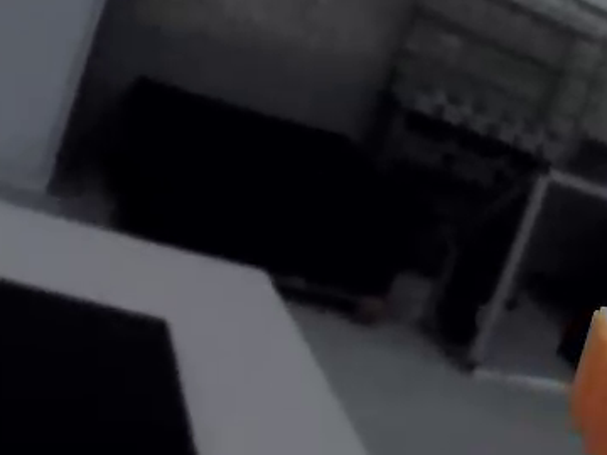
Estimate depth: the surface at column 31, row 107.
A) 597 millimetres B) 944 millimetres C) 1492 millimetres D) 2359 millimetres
D
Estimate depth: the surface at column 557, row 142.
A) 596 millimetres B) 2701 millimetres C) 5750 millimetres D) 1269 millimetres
B
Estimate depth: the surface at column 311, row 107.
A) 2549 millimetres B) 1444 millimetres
A
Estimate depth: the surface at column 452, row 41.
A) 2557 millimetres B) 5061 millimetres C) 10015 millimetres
A
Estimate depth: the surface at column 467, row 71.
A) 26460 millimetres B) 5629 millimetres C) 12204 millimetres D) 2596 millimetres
D
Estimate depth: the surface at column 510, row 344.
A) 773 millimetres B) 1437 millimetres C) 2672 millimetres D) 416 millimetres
C
